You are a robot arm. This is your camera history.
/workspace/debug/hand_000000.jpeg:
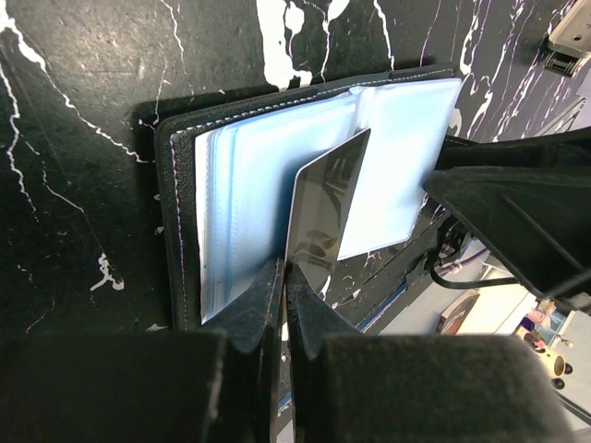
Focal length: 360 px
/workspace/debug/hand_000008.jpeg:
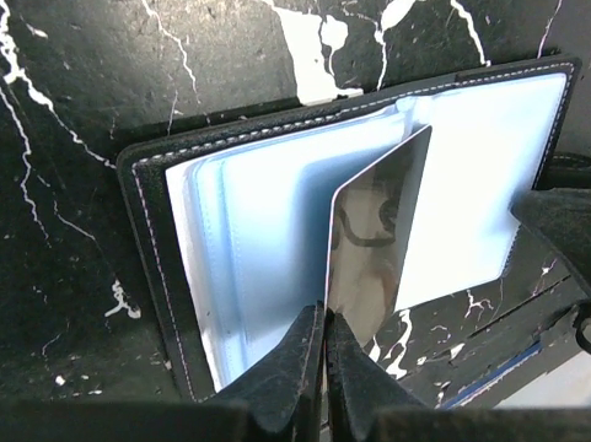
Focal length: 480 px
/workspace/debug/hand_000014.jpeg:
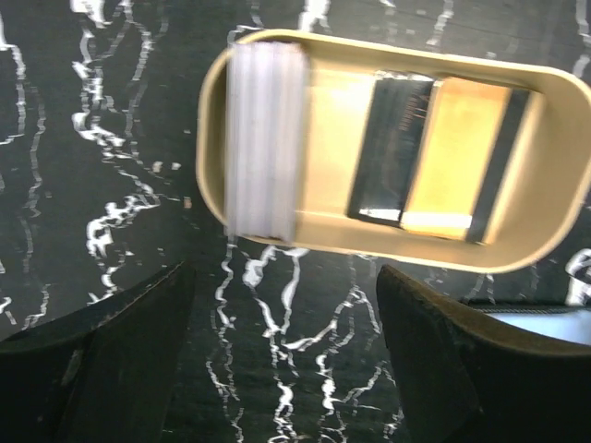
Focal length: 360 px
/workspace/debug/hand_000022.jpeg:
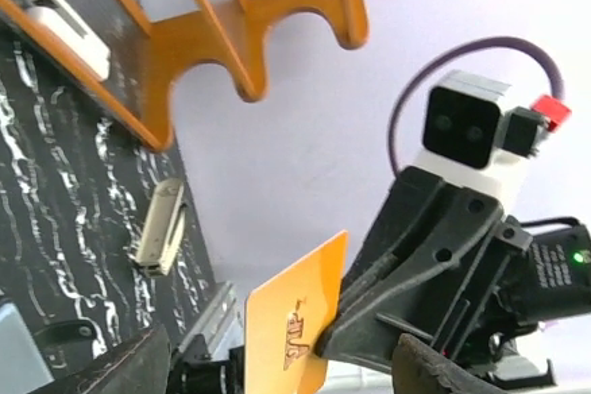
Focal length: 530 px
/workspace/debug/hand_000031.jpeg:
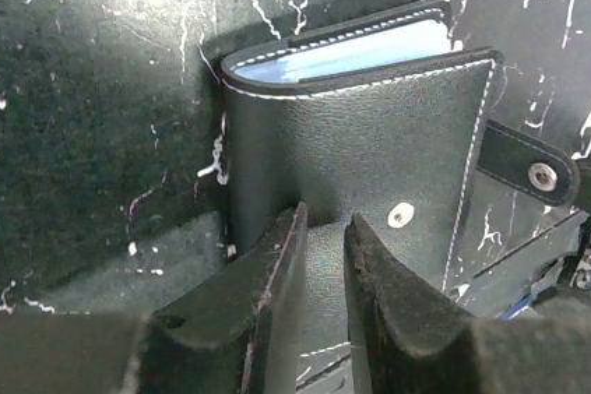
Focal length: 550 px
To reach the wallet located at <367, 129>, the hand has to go right.
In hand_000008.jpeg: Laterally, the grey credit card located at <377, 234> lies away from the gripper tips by 1.6 centimeters right.
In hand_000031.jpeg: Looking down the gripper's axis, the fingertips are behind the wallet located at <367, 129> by 1.4 centimeters.
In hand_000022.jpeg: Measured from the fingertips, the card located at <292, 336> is 4.7 centimeters away.
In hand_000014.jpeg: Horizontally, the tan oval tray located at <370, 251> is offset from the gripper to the right.
